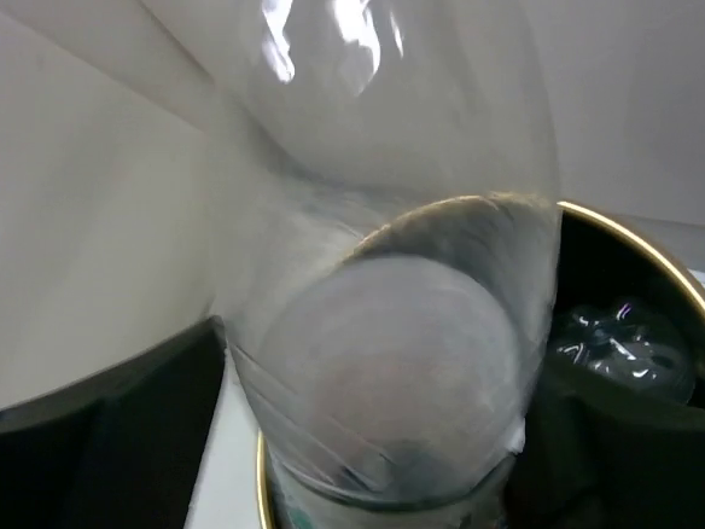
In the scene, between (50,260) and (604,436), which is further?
(50,260)

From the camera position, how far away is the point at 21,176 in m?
0.575

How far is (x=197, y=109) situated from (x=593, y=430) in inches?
28.38

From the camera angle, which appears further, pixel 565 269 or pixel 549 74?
pixel 549 74

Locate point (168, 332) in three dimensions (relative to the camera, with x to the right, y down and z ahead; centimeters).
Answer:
(-29.4, 10.9, 77.0)

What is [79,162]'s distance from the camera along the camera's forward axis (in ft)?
2.007

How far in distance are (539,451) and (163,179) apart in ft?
2.269

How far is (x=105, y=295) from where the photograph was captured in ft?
2.248

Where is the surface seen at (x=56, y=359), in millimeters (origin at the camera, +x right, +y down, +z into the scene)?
(-410, 131, 666)

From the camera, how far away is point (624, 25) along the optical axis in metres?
0.273

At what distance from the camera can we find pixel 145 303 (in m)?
0.730

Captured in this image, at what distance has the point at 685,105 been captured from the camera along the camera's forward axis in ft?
0.976

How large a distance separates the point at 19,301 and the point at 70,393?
25.27 inches

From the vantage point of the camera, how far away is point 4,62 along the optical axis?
53.5 cm

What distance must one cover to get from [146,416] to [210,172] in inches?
26.93

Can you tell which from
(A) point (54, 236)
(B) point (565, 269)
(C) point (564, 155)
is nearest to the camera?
(B) point (565, 269)

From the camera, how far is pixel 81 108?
59.7cm
